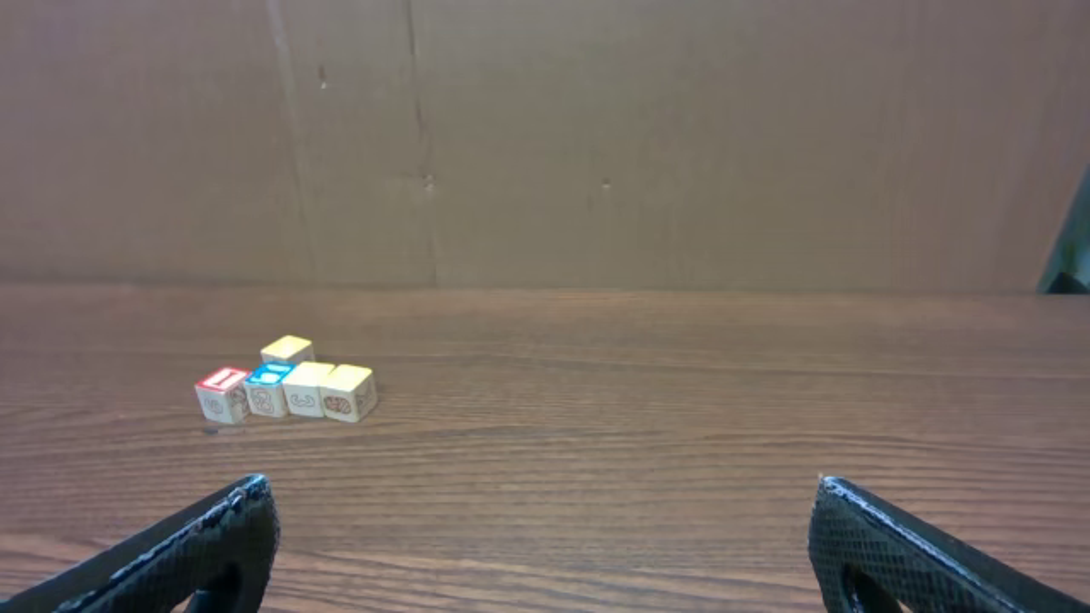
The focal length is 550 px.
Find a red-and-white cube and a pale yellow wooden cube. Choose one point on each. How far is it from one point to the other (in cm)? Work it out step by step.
Red-and-white cube: at (222, 394), depth: about 41.1 cm
Pale yellow wooden cube: at (349, 394), depth: about 40.8 cm
Gap across the image: about 9.7 cm
Depth gap = 41.1 - 40.8 = 0.3 cm
Distance = sqrt(gap across the image^2 + depth gap^2) = sqrt(9.7^2 + 0.3^2) = 9.7 cm
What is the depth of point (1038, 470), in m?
0.355
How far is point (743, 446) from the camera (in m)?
0.382
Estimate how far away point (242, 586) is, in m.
0.085
